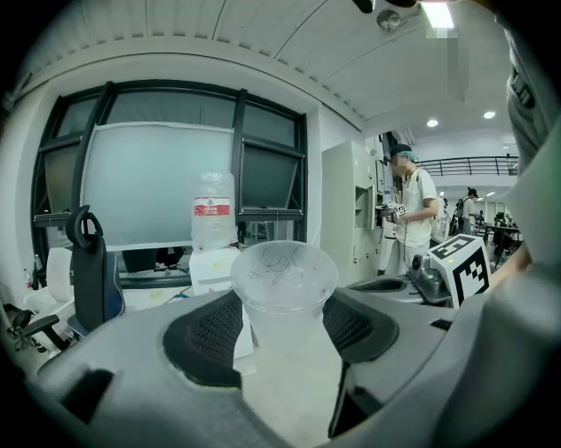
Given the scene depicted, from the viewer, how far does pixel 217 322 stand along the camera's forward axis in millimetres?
63

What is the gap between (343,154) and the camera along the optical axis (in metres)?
1.220

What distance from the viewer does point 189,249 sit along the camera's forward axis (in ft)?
6.170

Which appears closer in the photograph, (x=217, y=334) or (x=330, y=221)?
(x=217, y=334)

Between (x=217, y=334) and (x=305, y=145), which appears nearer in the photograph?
(x=217, y=334)

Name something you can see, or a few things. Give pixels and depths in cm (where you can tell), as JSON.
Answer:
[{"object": "clear plastic cup", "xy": [285, 300]}, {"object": "dispenser", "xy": [211, 263], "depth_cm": 64.4}, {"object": "person", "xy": [414, 211]}]

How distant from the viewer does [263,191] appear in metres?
1.663

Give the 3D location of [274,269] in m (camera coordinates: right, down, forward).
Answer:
(-0.005, 0.036, 0.104)

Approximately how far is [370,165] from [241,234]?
1739 mm

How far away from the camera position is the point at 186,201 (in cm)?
113.6

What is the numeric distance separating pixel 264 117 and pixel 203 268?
1.945 m

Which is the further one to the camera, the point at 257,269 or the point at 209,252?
the point at 209,252

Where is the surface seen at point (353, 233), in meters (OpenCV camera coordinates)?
(0.704, 0.094, 1.192)

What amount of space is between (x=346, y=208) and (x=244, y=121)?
5.248 feet

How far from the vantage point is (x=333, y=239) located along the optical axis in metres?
1.388

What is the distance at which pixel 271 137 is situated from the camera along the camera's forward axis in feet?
5.365

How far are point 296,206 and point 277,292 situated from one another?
1782mm

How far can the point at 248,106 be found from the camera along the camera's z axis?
4.641ft
